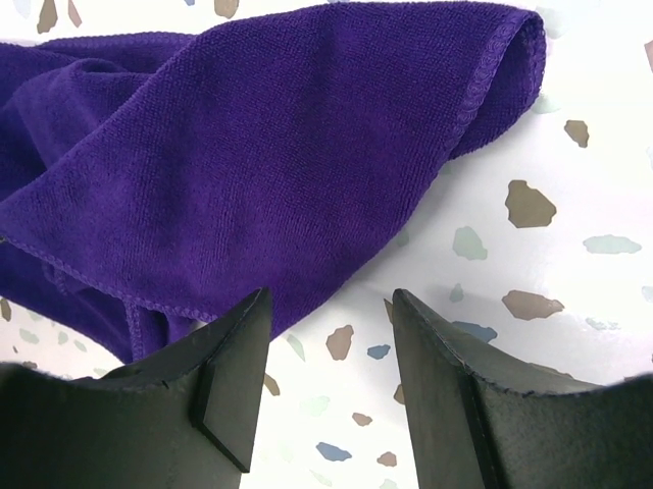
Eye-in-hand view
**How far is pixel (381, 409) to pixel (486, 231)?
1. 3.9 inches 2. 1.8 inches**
1. 3.9 inches

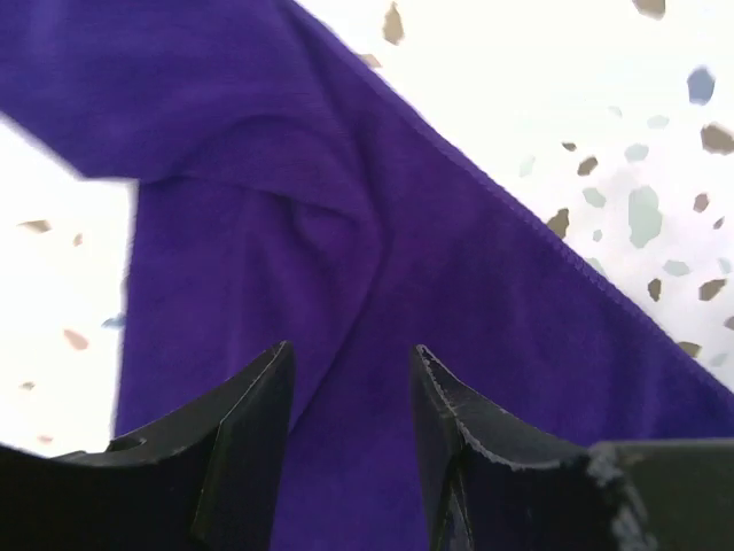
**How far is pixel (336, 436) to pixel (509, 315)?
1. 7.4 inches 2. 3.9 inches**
2. 3.9 inches

